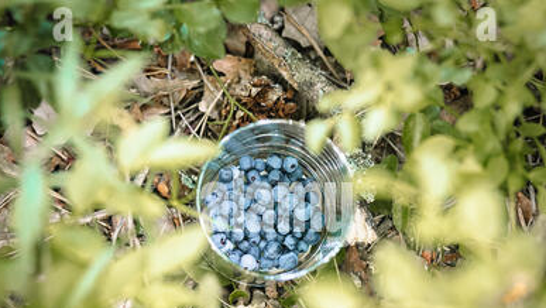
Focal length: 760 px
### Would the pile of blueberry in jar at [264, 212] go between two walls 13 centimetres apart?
yep

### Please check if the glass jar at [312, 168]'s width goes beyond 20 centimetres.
nope

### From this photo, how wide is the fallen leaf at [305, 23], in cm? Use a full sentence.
The width across the fallen leaf at [305, 23] works out to 2.4 centimetres.

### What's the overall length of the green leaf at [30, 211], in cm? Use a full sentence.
From one end to the other, the green leaf at [30, 211] is roughly 4.0 centimetres.

